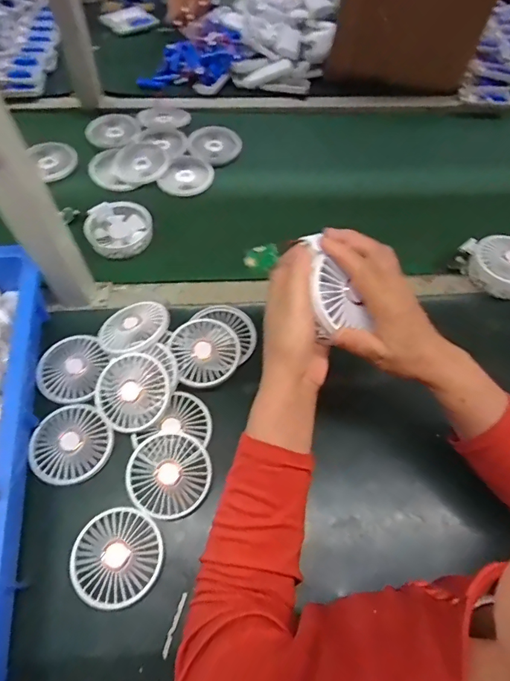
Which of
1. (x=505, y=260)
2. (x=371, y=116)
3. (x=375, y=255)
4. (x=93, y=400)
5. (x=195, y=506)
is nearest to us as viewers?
(x=375, y=255)

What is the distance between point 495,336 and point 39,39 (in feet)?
3.176

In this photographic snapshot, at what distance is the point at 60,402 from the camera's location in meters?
0.496

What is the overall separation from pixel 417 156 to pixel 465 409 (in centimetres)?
56.0

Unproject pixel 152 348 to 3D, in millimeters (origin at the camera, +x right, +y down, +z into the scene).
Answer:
(-122, 9, 511)

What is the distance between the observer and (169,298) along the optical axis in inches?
22.93

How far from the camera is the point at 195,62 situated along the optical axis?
0.802 meters

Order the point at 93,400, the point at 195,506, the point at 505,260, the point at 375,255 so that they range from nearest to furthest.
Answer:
the point at 375,255, the point at 195,506, the point at 93,400, the point at 505,260

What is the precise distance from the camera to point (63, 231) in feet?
1.565

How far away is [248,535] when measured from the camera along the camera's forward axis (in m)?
0.345

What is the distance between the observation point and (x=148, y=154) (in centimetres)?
68.7

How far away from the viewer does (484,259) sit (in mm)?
561

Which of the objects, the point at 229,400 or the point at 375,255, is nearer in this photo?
the point at 375,255

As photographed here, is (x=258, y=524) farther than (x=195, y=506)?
No

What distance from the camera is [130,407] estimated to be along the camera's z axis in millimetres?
475

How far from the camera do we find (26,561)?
1.375 feet

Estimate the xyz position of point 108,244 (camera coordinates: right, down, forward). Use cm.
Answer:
(-20.6, -13.4, 60.1)

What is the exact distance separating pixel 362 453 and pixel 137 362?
0.918 feet

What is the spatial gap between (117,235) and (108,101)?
0.343 meters

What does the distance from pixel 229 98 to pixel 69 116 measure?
11.77 inches

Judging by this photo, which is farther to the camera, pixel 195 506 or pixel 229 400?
pixel 229 400

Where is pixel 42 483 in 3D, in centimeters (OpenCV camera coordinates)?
(-23.0, 15.5, 46.3)

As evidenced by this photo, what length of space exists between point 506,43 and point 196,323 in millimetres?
905
